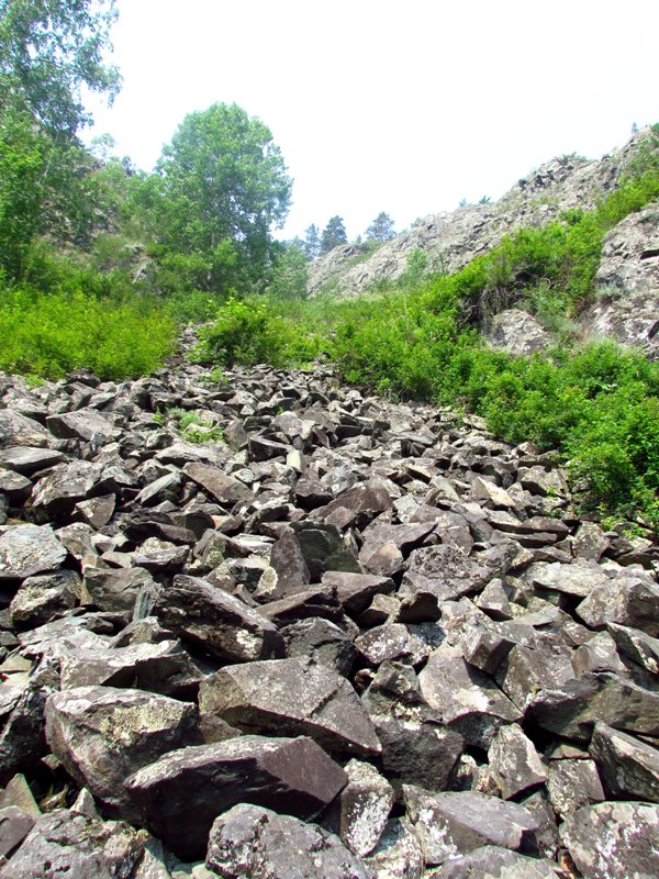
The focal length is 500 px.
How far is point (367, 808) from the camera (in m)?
1.674
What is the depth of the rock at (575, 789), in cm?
192.6
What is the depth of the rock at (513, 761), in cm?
198.0
